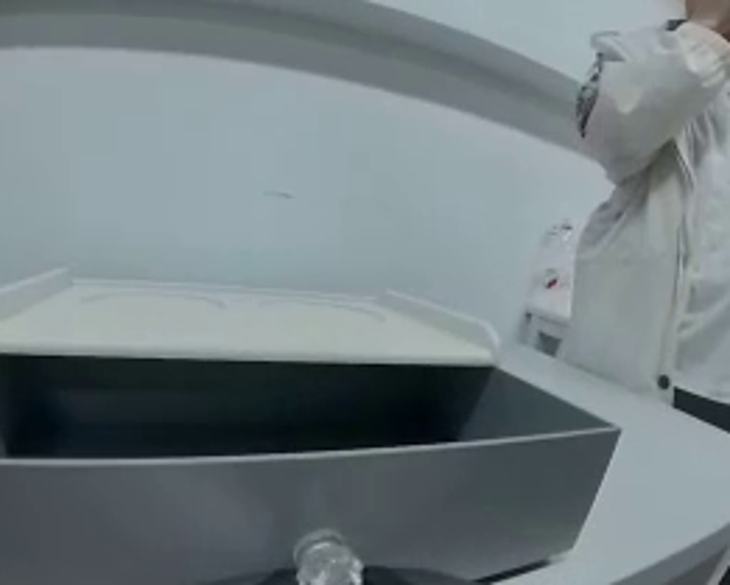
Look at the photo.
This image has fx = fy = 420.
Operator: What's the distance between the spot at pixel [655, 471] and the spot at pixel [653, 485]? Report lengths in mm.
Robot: 26
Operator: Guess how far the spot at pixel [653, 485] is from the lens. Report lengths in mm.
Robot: 220
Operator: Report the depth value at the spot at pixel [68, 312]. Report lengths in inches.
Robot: 6.9
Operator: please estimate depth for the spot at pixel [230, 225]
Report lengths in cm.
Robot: 110.4
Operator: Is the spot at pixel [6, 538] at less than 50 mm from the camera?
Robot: no
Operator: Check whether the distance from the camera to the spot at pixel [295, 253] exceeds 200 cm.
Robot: no
